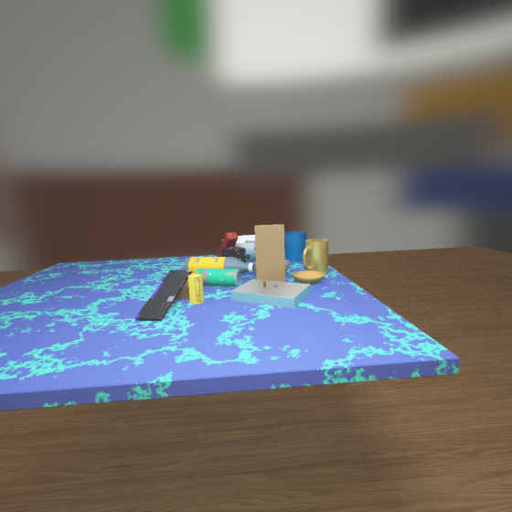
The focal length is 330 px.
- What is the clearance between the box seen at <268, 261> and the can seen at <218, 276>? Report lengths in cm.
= 4.8
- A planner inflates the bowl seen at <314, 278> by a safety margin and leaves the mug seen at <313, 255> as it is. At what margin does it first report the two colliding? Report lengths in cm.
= 1.7
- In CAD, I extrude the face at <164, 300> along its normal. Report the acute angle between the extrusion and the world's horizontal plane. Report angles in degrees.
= 72
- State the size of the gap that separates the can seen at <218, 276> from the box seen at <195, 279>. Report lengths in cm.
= 11.7
